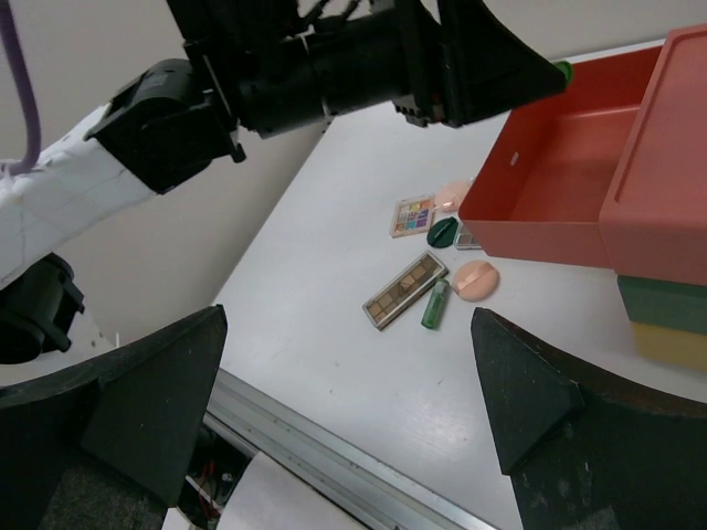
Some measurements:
**Width across the multicolour palette at (415, 214), please.**
Approximately 7.0 cm

**What's the depth of the peach compact at (476, 279) in this frame?**
Approximately 55.7 cm

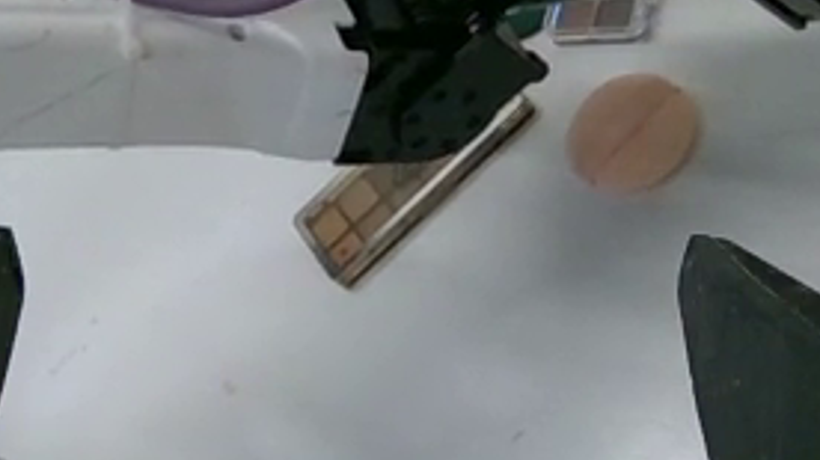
**Width across the round peach compact at (637, 132), please.**
Approximately 5.8 cm

**What's the depth of the smaller palette at (607, 19) in this frame?**
Approximately 56.1 cm

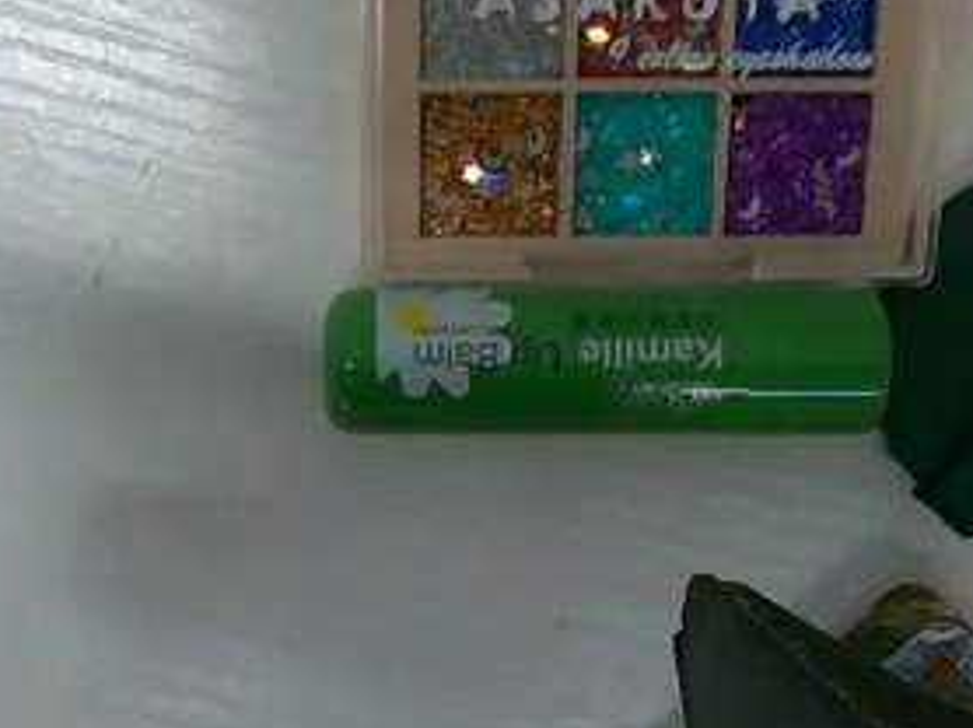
**Width across the green tube at (603, 358), please.**
Approximately 1.8 cm

**What's the depth of the green tube at (603, 358) in this frame?**
Approximately 16.5 cm

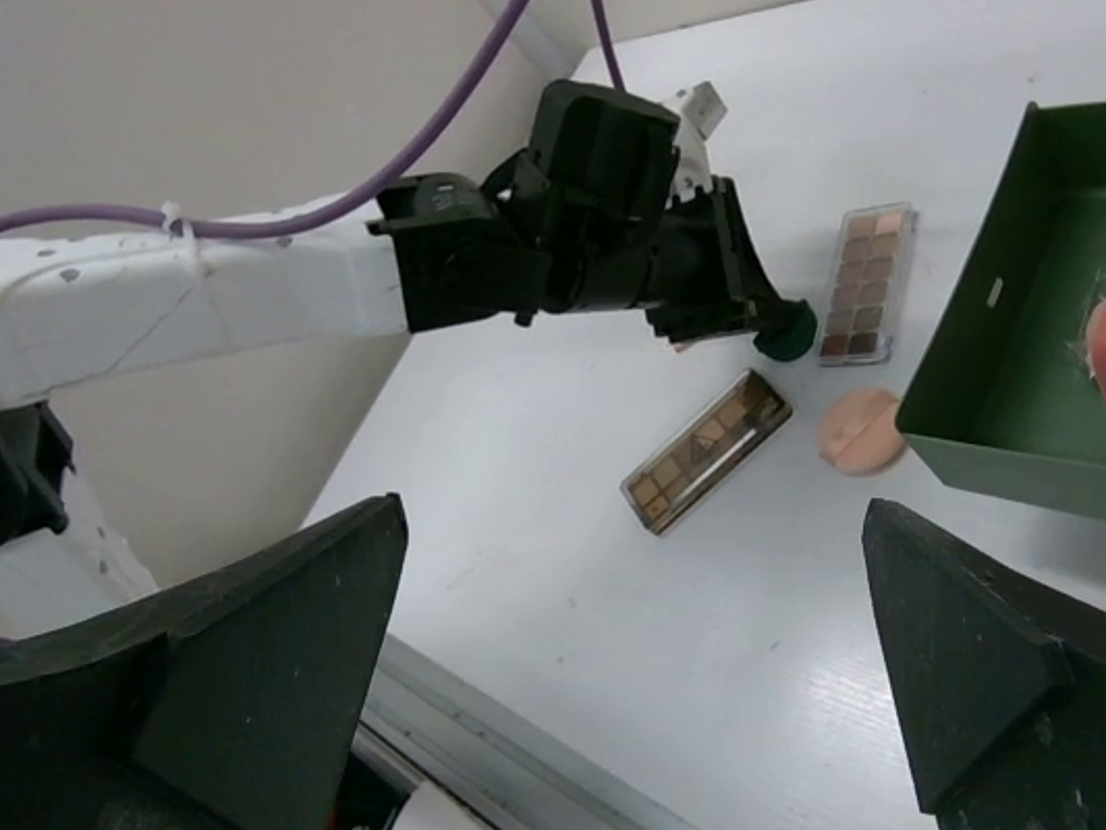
**What's the depth of the brown palette at (706, 447) in this frame?**
Approximately 57.1 cm

